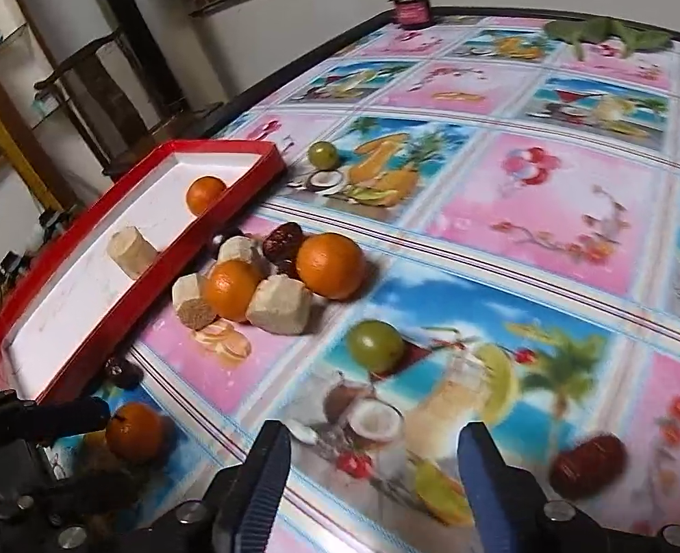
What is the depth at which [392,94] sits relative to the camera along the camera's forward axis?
0.408 meters

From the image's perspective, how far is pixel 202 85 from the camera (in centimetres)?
190.7

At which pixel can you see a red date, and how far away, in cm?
[586, 464], 12.1 cm

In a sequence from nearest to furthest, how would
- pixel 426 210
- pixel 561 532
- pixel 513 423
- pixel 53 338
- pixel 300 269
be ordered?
pixel 561 532
pixel 513 423
pixel 300 269
pixel 426 210
pixel 53 338

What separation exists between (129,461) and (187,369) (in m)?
0.067

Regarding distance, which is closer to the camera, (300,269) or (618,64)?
(300,269)

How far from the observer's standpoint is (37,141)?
1565 millimetres

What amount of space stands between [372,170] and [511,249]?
0.136m

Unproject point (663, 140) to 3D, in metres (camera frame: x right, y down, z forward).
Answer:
(0.248, -0.116, 0.246)

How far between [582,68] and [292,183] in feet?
1.092

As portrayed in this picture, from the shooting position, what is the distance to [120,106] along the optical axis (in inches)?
60.12

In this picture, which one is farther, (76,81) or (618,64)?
(76,81)

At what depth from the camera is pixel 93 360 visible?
24.7 centimetres

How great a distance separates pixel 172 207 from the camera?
0.381 m

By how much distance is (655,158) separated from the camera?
0.235 metres

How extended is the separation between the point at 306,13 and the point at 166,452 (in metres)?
1.800

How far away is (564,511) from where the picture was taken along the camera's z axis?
66 mm

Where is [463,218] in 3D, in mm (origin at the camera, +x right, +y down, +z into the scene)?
(75, -36, 249)
